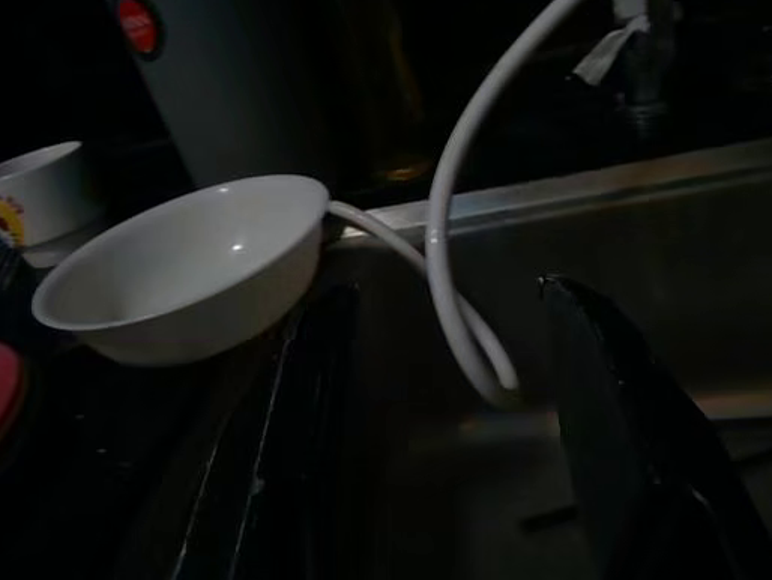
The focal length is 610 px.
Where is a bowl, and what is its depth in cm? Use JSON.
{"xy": [185, 265], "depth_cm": 37.9}
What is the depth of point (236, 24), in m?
0.395
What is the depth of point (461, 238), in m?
0.443
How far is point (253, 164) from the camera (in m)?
0.435
